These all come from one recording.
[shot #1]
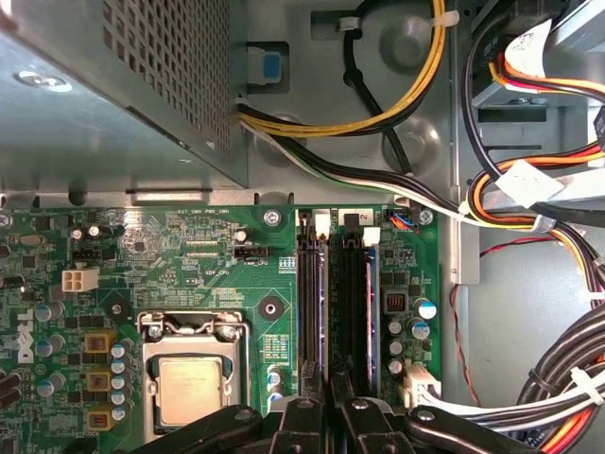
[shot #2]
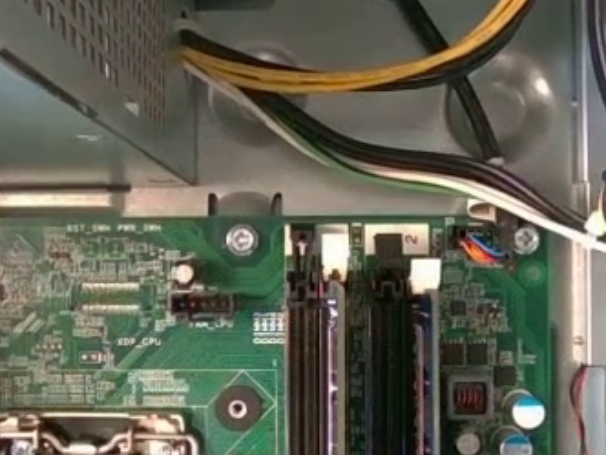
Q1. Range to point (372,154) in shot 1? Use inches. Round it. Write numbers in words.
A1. Seven inches.

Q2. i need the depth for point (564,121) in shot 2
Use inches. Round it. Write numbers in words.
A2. Eight inches.

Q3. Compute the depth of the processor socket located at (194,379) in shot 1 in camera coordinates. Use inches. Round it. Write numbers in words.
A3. Seven inches.

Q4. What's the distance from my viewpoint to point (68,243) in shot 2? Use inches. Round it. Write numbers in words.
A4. Seven inches.

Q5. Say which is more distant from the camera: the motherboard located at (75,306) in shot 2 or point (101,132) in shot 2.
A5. The motherboard located at (75,306) in shot 2.

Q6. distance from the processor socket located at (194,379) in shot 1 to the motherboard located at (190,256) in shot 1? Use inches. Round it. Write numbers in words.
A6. Two inches.

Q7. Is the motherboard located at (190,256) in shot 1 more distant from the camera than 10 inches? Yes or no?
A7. No.

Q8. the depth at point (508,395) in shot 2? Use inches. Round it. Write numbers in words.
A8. Seven inches.

